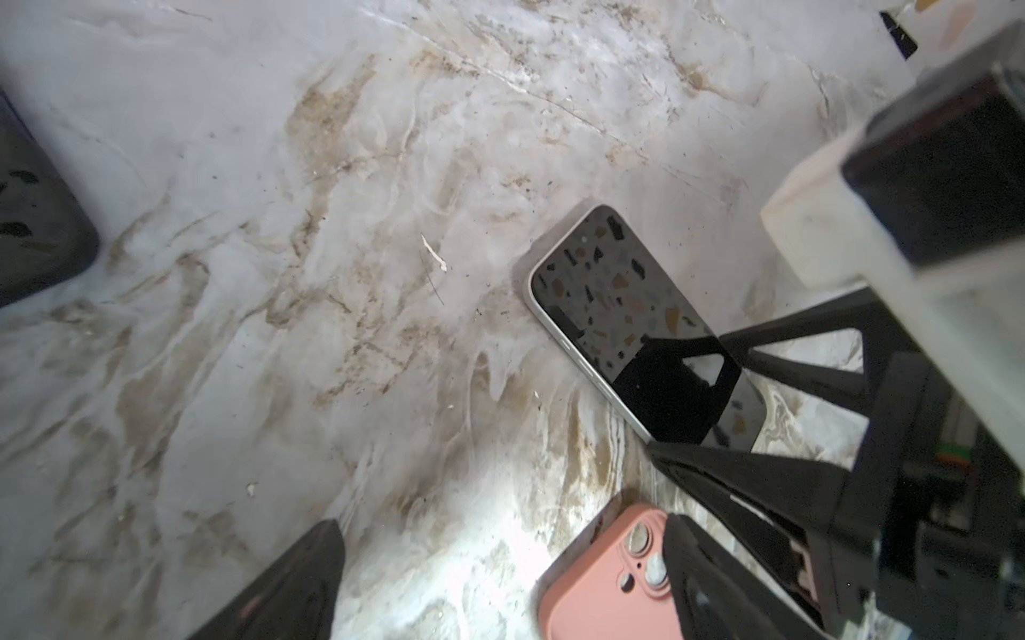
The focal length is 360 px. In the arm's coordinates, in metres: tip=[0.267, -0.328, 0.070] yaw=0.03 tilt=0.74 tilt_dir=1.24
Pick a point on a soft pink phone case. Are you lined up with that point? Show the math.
Soft pink phone case: at (589, 609)
Going straight down, the gripper lands at: (457, 500)
Error right in the picture ~ 0.060 m
Error up in the picture ~ -0.047 m
Picture right, in the arm's axes = (cos(yaw), sin(yaw)) = (cos(0.03), sin(0.03)) = (1.000, 0.030)
Picture up, in the arm's axes = (-sin(yaw), cos(yaw)) = (-0.030, 1.000)
Move = error right * picture right + error up * picture up = 0.060 * (1.000, 0.030) + (-0.047) * (-0.030, 1.000) = (0.061, -0.045) m
New position = tip + move = (0.267, -0.328) + (0.061, -0.045) = (0.328, -0.373) m
Length of the move = sqrt(0.061**2 + (-0.045)**2) = 0.076 m
Lined up (within 0.02 m)? 0.076 >= 0.02, so no
